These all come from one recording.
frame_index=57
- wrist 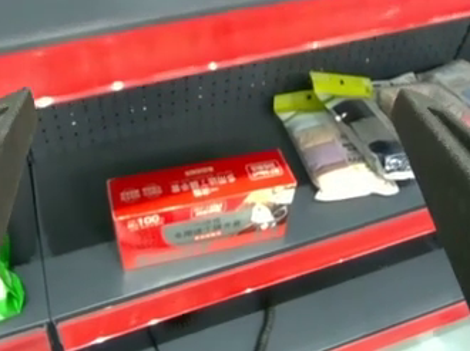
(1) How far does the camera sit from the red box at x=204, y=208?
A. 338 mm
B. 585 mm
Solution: B
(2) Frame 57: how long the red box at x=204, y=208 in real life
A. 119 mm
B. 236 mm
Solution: B
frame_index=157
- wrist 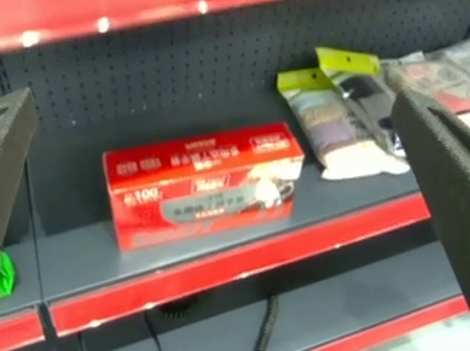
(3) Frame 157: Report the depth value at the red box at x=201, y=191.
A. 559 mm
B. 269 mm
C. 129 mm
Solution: A
